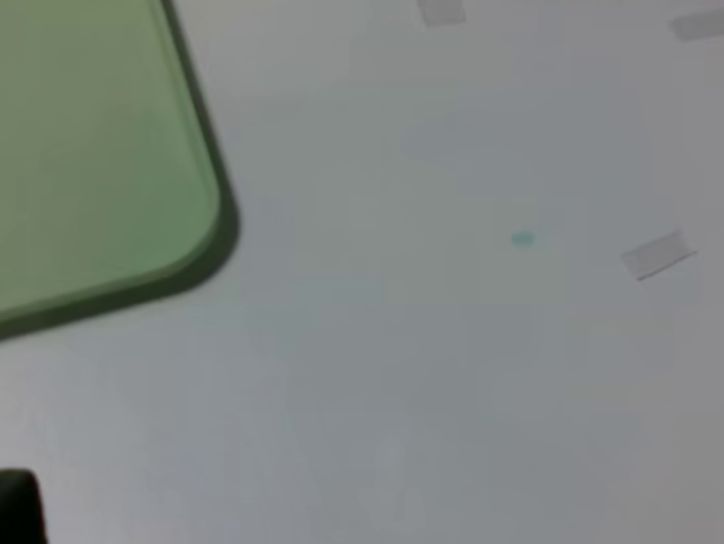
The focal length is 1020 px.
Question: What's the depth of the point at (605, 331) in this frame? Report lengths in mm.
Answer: about 382 mm

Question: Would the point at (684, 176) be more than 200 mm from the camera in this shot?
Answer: yep

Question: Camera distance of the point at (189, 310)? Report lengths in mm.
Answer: about 385 mm

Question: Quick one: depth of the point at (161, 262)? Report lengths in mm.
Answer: about 392 mm

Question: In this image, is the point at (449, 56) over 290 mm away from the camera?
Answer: yep

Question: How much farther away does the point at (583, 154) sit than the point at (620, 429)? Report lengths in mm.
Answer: about 59 mm

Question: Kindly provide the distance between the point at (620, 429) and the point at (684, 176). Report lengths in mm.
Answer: about 116 mm

